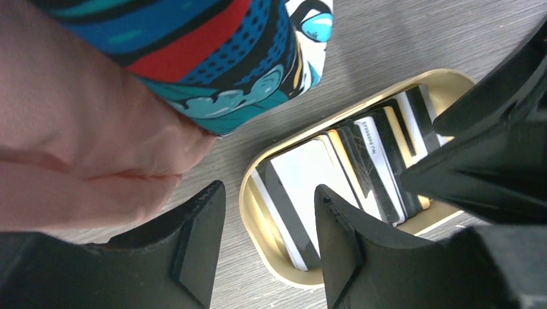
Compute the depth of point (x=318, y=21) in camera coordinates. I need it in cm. 17.9 centimetres.
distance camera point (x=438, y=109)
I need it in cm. 21.8 centimetres.
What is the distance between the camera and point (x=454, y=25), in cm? 23.1 centimetres.
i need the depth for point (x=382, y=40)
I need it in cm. 22.5 centimetres.
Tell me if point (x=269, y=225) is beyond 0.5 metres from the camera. Nope.
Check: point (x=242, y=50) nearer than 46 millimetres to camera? Nope.
